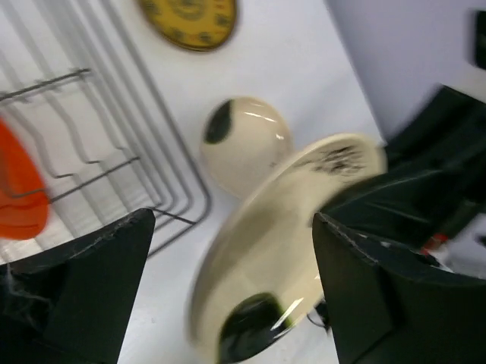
Which of the image's two halves, left or right, should you print if you want the part of the dish rack at (83, 105) out of the print? -> right
Turning the camera which way, right or left, would succeed in moving the orange plate at (23, 221) toward the centre of the frame? -> left
